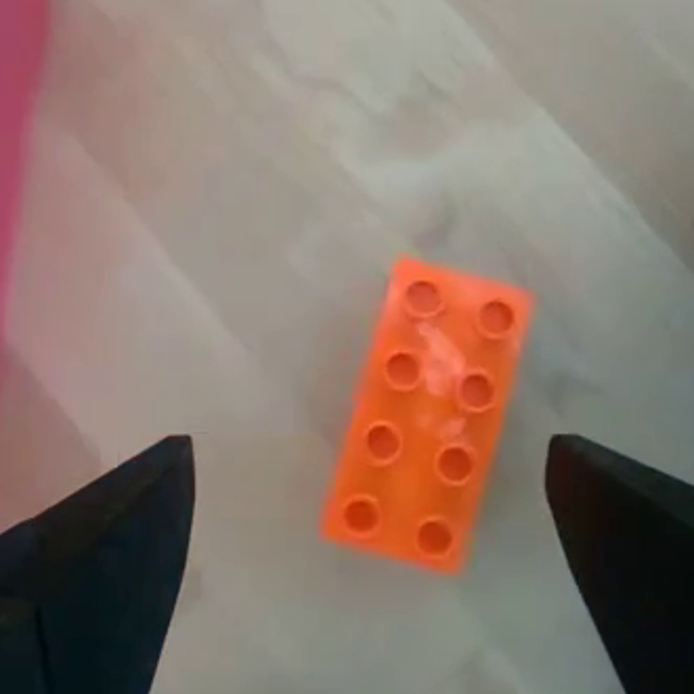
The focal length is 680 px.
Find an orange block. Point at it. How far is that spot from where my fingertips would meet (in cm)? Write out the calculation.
Where the fingertips would meet: pixel (371, 462), depth ≈ 10.9 cm
Orange block: pixel (439, 414), depth ≈ 14.5 cm
Forward = object depth - fingertip depth = 14.5 - 10.9 = 3.6 cm
Right of the fingertips ≈ 1.8 cm
Down from the fingertips ≈ -0.4 cm
Straight-line distance = sqrt(forward^2 + right^2 + down^2) = sqrt(3.6^2 + 1.8^2 + (-0.4)^2) = 4.0 cm
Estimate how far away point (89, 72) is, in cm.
17.6
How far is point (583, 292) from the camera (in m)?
0.163
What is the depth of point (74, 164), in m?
0.175
